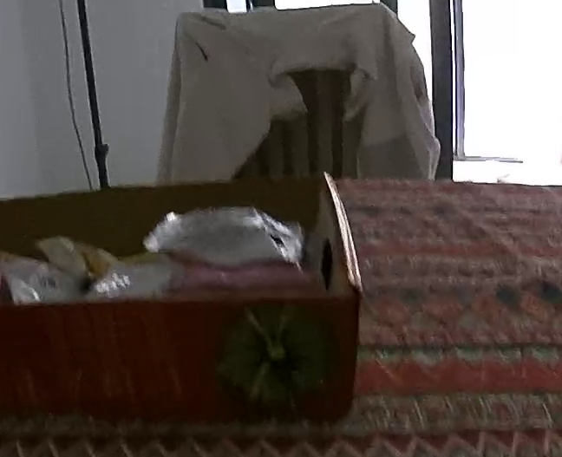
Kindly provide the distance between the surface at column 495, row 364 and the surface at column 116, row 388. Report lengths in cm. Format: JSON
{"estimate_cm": 21.6}

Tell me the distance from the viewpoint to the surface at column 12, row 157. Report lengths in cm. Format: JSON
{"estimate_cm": 182.1}

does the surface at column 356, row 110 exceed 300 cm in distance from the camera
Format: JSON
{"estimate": false}

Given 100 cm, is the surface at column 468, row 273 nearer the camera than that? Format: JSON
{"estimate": true}

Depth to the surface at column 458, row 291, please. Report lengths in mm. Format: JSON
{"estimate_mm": 459}

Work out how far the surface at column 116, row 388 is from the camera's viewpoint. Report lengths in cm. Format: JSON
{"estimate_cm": 30.4}

